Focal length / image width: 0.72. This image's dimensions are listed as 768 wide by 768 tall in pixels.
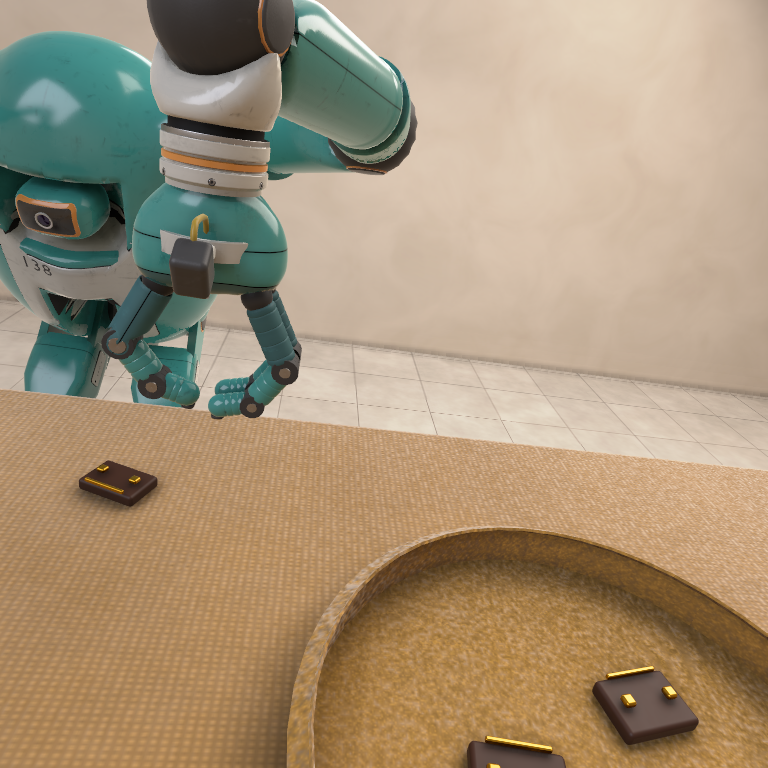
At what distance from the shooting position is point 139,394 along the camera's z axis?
3.468 ft

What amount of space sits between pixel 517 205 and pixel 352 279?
88.7 centimetres

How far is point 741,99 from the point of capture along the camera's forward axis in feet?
8.626

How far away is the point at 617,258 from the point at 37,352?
2695 millimetres

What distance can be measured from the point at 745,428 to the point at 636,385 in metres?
0.561

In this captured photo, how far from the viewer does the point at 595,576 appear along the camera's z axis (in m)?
0.471

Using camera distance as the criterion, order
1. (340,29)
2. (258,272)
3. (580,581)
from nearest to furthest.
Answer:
(258,272)
(340,29)
(580,581)

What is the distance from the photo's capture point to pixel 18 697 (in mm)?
315

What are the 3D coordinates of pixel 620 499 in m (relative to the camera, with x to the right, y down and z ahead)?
(0.254, 0.124, 0.606)

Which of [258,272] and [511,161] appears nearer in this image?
[258,272]

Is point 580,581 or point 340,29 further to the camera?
point 580,581

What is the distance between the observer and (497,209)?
9.054ft

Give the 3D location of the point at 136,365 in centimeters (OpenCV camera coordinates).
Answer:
(-15.9, -1.2, 36.2)

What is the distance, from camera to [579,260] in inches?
114.37

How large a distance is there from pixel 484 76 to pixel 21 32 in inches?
76.19

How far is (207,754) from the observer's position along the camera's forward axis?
0.999ft

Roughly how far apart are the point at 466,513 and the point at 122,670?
1.023ft

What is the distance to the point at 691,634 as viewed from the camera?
435mm

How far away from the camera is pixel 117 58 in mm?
774

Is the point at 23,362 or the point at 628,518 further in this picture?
the point at 23,362

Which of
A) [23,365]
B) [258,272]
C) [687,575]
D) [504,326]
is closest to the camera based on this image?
[258,272]

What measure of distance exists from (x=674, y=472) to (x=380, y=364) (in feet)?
7.173

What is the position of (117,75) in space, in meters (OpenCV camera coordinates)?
(-0.359, -0.415, 0.760)
